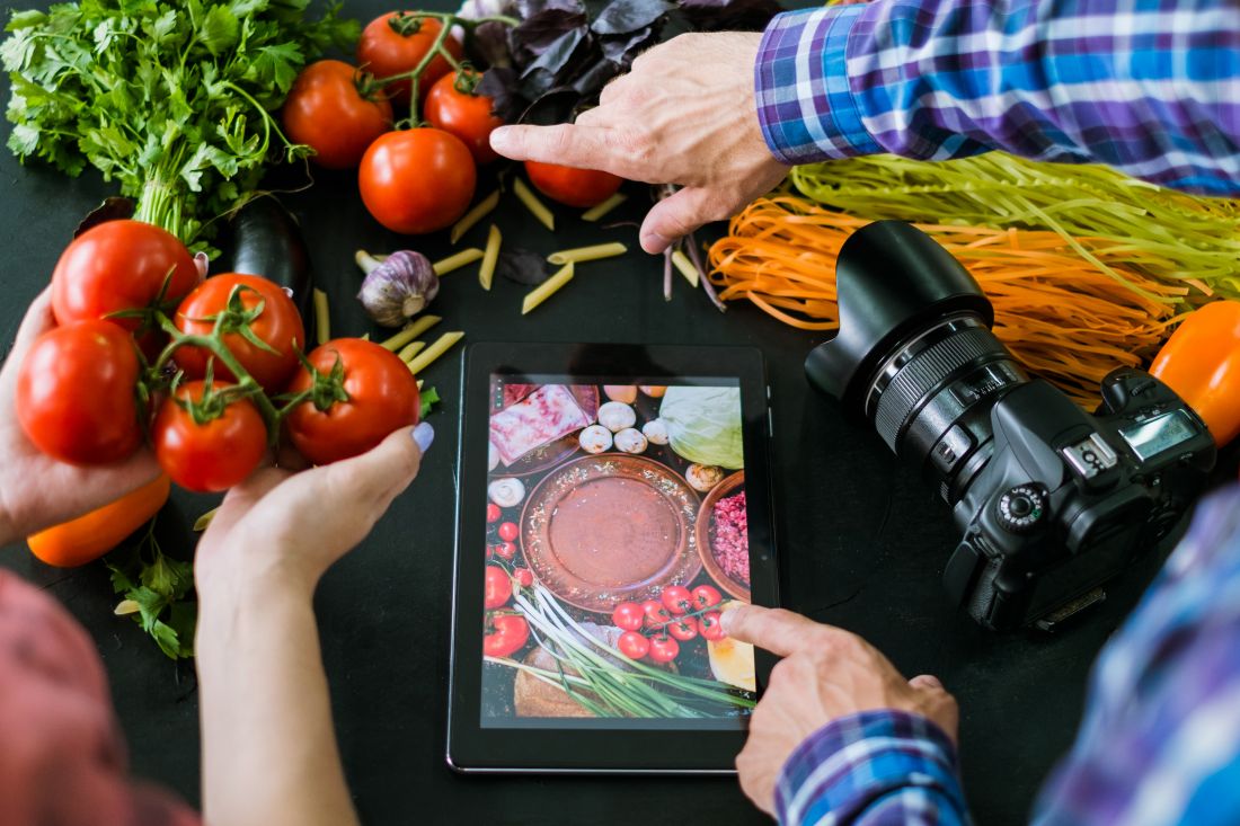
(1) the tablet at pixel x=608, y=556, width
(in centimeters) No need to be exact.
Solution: Roughly 16 centimeters.
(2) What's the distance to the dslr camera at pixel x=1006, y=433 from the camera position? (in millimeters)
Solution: Maybe 842 millimeters.
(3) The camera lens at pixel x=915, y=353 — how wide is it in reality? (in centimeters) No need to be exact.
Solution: My estimate is 9 centimeters.
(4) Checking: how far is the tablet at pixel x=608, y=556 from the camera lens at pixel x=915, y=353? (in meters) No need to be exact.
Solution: approx 0.19 meters
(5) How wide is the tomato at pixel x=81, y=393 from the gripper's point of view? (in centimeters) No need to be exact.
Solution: 6 centimeters wide.
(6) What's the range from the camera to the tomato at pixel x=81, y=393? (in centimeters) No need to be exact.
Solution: Looks like 77 centimeters.
